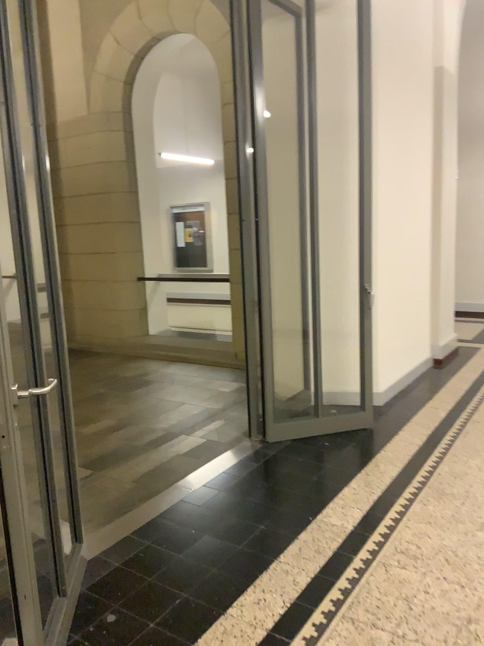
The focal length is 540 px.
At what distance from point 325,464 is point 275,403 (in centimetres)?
95

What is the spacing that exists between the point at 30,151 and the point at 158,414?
299 cm

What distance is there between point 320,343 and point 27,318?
3.00m

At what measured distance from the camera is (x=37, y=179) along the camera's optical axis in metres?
1.83

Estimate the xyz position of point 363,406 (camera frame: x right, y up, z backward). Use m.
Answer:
(0.96, -0.71, -4.20)

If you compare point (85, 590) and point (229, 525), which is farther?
point (229, 525)

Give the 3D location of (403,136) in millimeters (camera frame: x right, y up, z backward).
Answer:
(1382, 1527, -4566)

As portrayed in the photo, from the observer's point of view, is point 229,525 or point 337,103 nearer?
point 229,525

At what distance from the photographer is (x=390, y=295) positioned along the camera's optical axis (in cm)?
451

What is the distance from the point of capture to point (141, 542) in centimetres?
260

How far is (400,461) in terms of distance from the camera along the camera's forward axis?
11.1 ft

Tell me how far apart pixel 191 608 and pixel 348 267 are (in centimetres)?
291

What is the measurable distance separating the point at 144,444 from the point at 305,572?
181 cm

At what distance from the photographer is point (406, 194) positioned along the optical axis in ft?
15.4

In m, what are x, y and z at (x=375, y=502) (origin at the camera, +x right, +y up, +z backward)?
(0.73, -1.01, -2.90)

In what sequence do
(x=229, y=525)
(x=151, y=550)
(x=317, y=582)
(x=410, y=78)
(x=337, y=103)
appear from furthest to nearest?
(x=410, y=78) > (x=337, y=103) > (x=229, y=525) > (x=151, y=550) > (x=317, y=582)

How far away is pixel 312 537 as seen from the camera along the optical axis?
8.50ft

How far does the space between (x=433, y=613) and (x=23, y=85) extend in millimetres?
2420

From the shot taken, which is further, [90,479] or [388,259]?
[388,259]

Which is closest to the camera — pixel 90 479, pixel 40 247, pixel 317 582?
pixel 40 247

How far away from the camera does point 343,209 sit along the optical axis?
14.1ft

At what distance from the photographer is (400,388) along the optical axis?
468 cm

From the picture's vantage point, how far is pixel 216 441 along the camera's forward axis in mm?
3840
